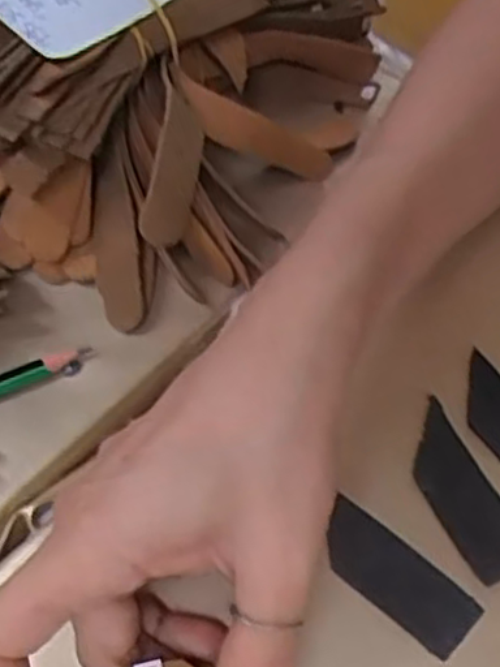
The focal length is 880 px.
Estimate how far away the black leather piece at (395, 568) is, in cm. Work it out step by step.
Opposite edges: (329, 524), (466, 637)
Physical span ≈ 5.8 cm
Span in pixels = √((466 − 329)² + (637 − 524)²) = 178 px
Distance from the camera = focal length × physical span / span in pixels = 880 × 5.8 / 178 = 28.7 cm
